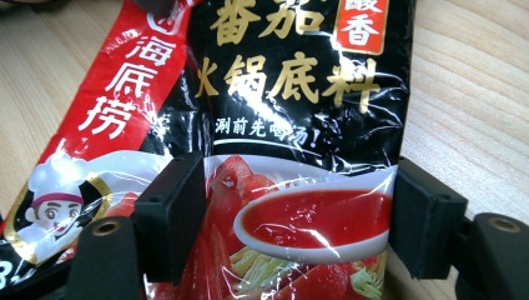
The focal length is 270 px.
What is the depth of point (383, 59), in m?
0.078
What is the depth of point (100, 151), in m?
0.093
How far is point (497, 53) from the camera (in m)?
0.113
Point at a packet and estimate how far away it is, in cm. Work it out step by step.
Location: (302, 60)
Edges: (213, 139), (395, 161)
Apparent span = √((395 - 213)² + (161 - 139)²) = 183 px
Real span ≈ 5.4 cm
Depth = focal length × real span / apparent span = 270 × 5.4 / 183 = 8.0 cm
